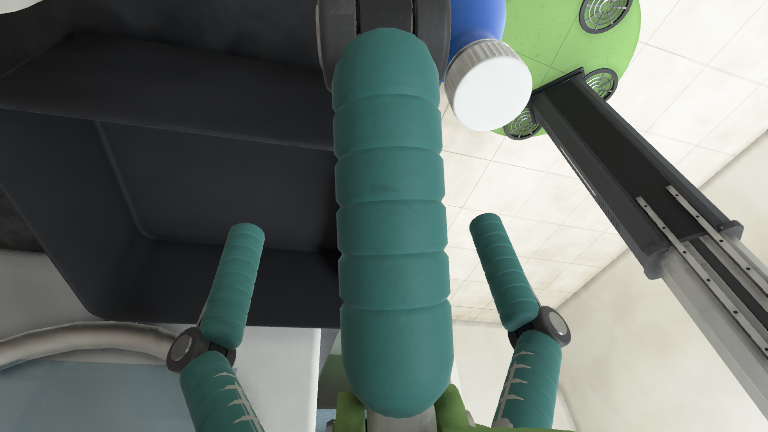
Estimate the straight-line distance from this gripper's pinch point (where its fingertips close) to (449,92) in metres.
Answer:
0.058

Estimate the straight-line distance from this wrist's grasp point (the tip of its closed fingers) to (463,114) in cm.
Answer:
5.5

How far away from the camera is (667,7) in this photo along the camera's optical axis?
118.5 cm

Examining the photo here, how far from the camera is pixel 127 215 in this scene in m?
0.481

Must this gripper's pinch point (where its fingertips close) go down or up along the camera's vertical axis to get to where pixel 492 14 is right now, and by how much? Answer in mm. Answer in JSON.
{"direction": "up", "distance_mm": 85}

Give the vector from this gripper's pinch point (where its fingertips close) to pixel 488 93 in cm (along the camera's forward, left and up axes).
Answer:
(1.9, -5.0, 3.6)

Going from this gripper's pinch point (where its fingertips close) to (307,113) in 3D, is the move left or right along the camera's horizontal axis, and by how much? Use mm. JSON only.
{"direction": "left", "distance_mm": 60}

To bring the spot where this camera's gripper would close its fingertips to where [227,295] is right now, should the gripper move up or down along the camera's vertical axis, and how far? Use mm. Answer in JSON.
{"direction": "down", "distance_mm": 42}

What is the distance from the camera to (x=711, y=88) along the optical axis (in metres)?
1.413

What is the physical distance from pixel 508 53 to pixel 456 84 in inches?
0.92

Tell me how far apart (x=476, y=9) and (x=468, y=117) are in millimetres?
61

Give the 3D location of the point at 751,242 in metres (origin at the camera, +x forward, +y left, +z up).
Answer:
(1.573, -1.631, -0.118)

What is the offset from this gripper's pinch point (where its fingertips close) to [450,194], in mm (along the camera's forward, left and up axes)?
(1594, -329, 89)

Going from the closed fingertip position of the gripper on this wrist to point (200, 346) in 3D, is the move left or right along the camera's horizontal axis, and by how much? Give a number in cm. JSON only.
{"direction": "left", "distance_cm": 5.0}

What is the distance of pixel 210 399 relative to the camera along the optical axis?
0.093 metres

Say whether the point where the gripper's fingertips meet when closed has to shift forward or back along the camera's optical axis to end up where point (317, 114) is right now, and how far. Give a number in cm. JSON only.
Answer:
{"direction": "forward", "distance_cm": 17.9}

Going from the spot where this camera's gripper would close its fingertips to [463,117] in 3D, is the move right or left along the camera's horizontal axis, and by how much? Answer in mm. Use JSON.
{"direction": "right", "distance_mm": 41}

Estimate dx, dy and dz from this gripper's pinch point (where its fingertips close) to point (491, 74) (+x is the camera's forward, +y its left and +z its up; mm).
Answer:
(13, -49, 41)

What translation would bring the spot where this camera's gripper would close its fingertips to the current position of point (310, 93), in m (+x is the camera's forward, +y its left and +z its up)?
(0.203, 0.063, 0.099)

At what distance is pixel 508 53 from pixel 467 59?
16 millimetres
